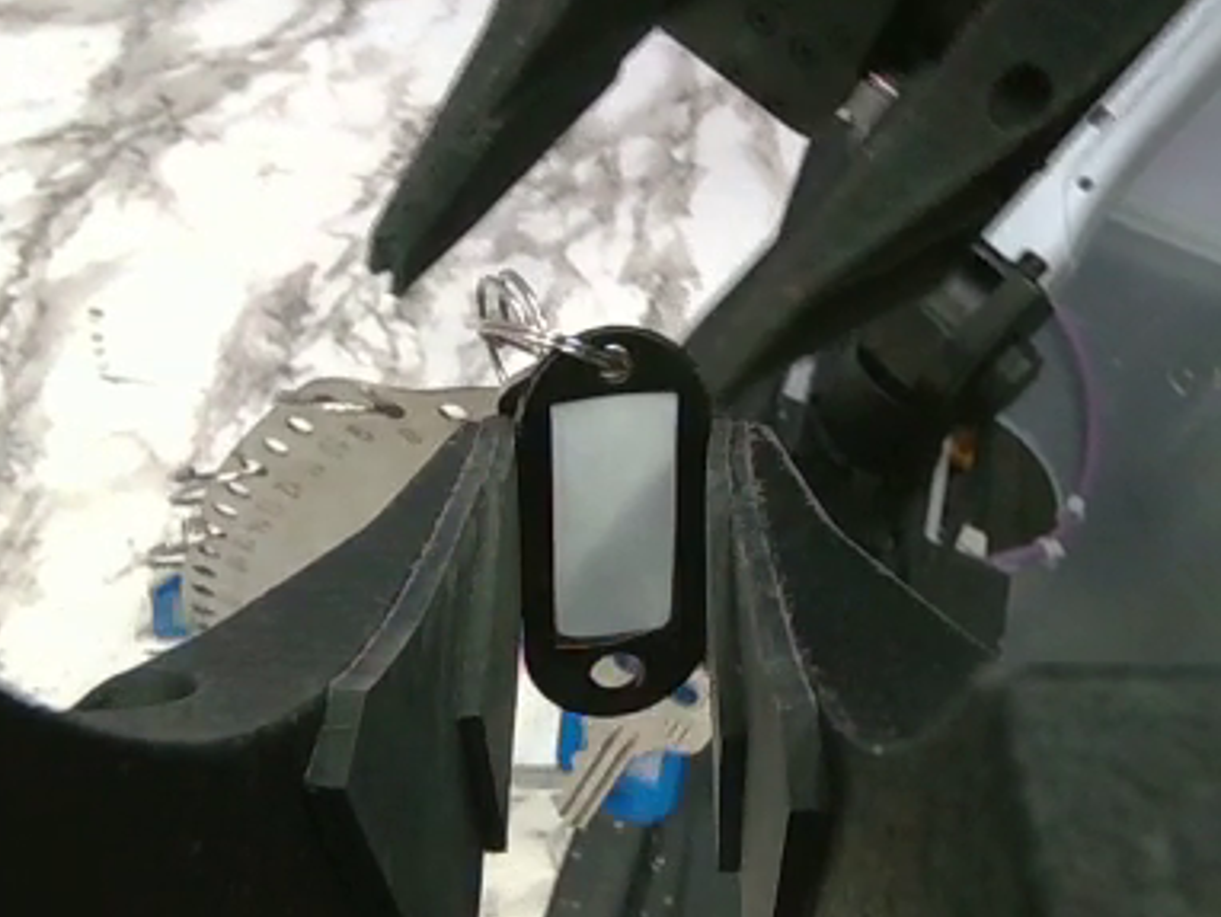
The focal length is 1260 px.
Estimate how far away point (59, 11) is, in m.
0.675
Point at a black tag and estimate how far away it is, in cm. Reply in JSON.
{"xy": [612, 423], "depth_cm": 13.9}
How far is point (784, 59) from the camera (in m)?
0.219
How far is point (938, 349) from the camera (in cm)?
51.0
